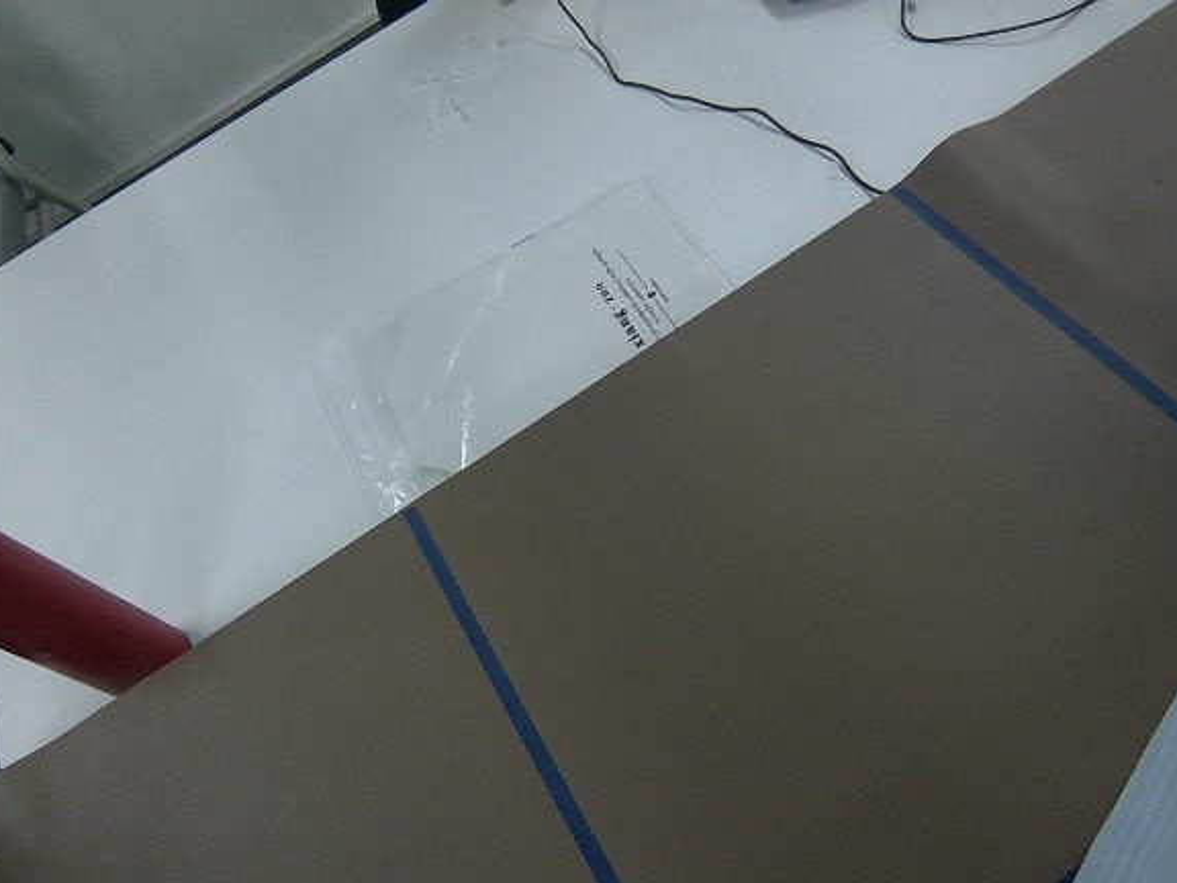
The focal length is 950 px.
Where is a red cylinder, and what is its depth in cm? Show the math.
Location: (68, 636)
Edge pixels: (43, 668), (90, 584)
Span in pixels = sqrt((90 - 43)**2 + (668 - 584)**2) = 96 px
True span ~ 6.2 cm
Distance from the camera = focal length * true span / span in pixels = 950 * 6.2 / 96 = 61.4 cm
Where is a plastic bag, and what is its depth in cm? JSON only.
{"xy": [520, 330], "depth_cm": 81.7}
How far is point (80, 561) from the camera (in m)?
0.82
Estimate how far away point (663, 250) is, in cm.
82.3
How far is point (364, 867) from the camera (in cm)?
52.3
